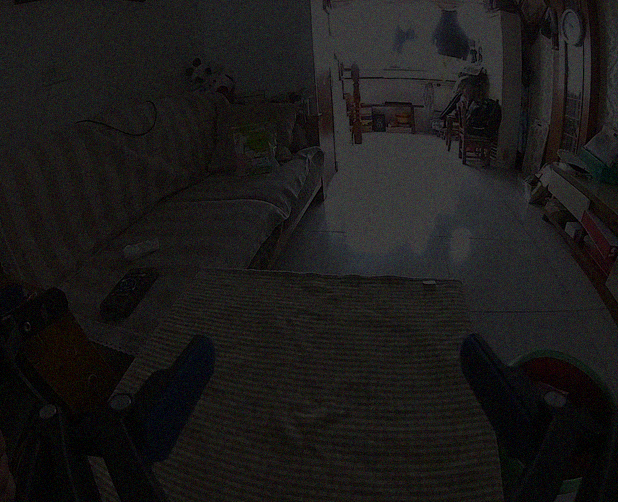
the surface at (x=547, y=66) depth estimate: 165.7 cm
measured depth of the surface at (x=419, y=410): 32.3 cm
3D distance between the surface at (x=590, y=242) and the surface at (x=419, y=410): 146.8 cm
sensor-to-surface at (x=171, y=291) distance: 68.9 cm
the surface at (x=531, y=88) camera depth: 203.6 cm
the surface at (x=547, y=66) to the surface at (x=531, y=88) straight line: 39.0 cm
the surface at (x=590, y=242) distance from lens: 102.7 cm
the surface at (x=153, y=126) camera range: 114.5 cm
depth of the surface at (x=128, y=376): 39.8 cm
